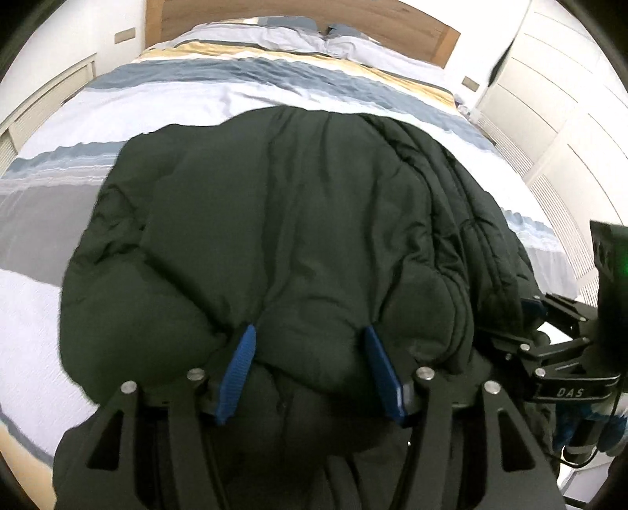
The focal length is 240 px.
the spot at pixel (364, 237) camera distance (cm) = 13.4
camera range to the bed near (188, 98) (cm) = 36.7
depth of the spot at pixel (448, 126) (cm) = 60.8
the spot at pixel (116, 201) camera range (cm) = 13.8
